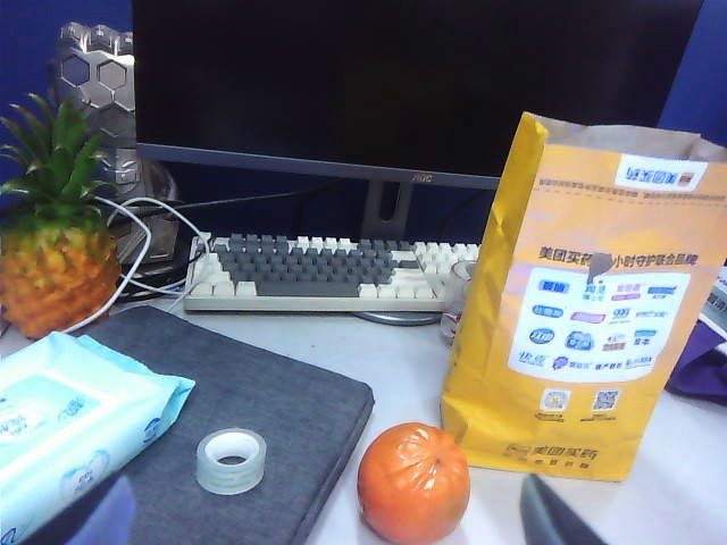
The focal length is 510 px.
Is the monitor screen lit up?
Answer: No, it's dark.
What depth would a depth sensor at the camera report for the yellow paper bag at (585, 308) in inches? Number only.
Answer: 13.6
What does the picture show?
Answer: A desk with a monitor, a keyboard, a pineapple, a yellow paper bag, an orange fruit, a roll of tape, a pack of wipes and a dark grey case.
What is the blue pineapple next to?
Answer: The pineapple is orange and yellow with green leaves, not blue, and it sits next to some white cables.
